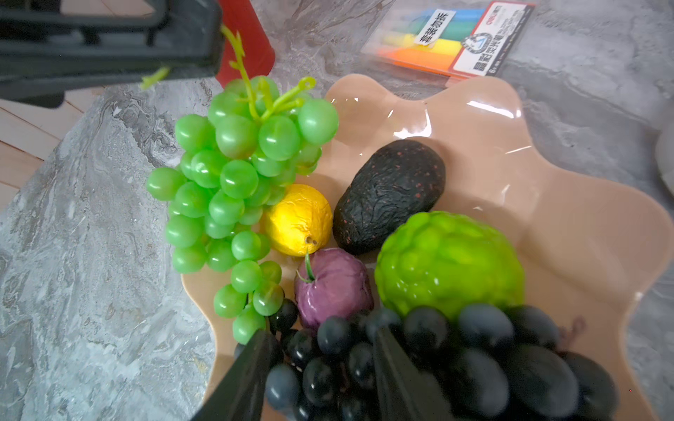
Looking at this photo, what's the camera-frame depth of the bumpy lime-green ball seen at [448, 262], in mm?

I'd estimate 105mm.

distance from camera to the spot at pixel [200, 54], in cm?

The depth is 6.6cm.

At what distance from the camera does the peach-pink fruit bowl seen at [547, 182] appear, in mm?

Close to 129mm.

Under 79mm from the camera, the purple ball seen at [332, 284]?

No.

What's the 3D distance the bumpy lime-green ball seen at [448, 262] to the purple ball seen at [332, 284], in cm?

roughly 6.2cm

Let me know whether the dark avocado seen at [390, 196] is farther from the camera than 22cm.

No.

